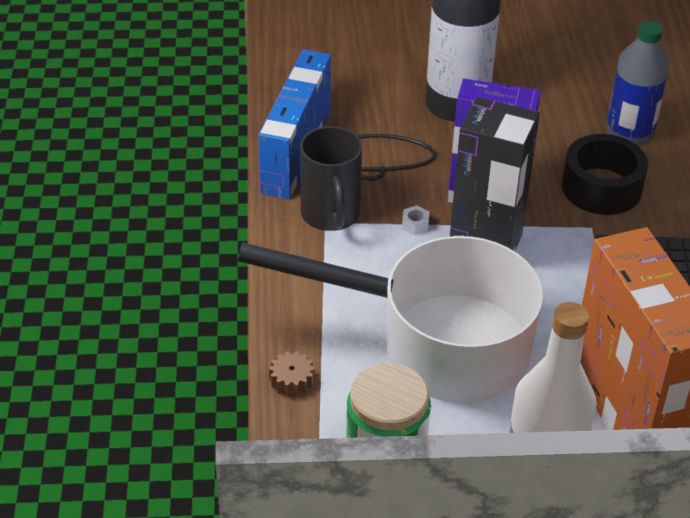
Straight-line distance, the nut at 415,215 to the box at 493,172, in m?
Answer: 0.18
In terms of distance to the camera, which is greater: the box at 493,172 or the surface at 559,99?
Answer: surface at 559,99
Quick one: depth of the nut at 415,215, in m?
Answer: 1.76
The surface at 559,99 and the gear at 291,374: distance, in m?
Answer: 0.63
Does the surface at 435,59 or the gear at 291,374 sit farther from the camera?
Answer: surface at 435,59
